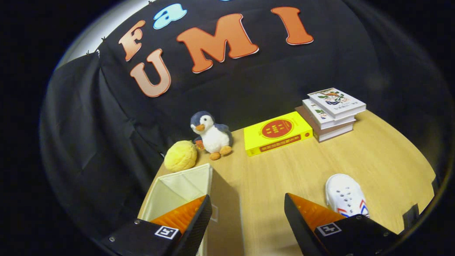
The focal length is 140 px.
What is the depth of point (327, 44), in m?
0.504
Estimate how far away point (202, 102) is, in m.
0.759
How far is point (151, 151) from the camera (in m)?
0.952
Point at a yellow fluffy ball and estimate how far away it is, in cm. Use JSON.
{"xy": [180, 158], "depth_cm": 55.7}
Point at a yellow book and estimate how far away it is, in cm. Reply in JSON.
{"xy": [267, 135], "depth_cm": 54.7}
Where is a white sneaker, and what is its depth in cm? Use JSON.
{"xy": [343, 191], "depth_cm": 24.0}
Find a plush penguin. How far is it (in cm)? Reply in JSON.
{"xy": [215, 133], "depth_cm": 57.6}
